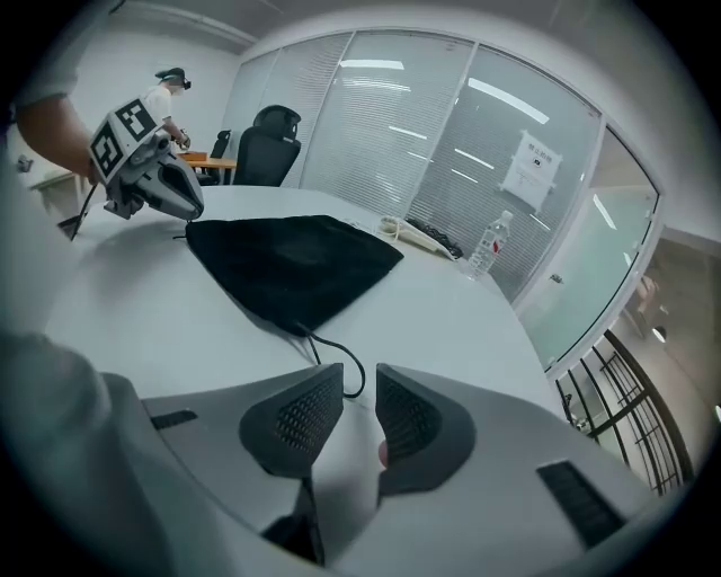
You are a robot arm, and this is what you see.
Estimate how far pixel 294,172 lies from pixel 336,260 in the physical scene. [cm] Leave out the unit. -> 171.6
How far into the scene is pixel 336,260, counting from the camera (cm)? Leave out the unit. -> 25.2
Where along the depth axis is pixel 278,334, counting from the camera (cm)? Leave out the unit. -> 13.2
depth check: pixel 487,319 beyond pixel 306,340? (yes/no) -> Yes
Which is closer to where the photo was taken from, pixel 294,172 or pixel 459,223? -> pixel 459,223
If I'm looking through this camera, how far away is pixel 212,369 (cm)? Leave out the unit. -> 8.8
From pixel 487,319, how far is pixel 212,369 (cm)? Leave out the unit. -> 41.3
